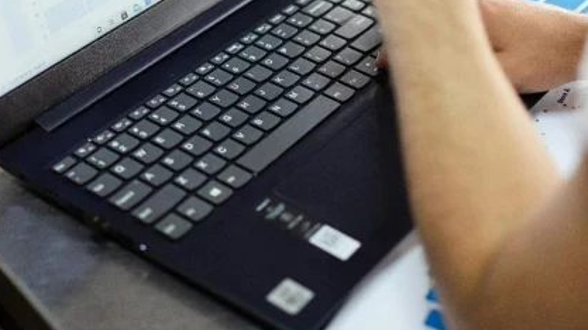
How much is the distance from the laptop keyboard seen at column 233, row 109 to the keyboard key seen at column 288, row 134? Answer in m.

Roughly 0.042 m.

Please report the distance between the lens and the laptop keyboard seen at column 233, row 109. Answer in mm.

Roughly 930 mm.

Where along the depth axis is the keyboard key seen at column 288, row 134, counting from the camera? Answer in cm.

Roughly 91.1 cm.

